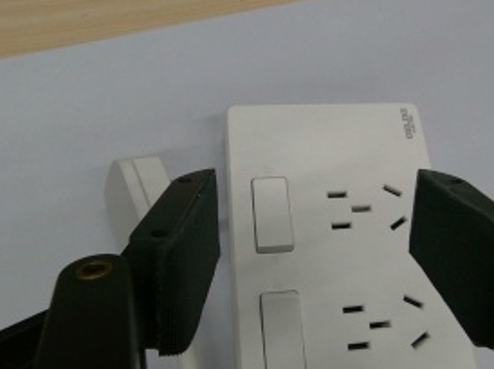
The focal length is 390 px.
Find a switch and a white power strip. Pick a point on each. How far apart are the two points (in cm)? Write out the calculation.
Switch: at (273, 222), depth ≈ 14.8 cm
White power strip: at (356, 344), depth ≈ 13.8 cm
Offset in the image plane ≈ 5.2 cm
Depth offset = 14.8 - 13.8 = 1.0 cm
Distance = √(offset in the image plane² + depth offset²) = √(5.2² + 1.0²) = 5.3 cm
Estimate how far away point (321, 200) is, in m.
0.154
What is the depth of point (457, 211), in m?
0.088
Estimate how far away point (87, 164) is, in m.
0.172
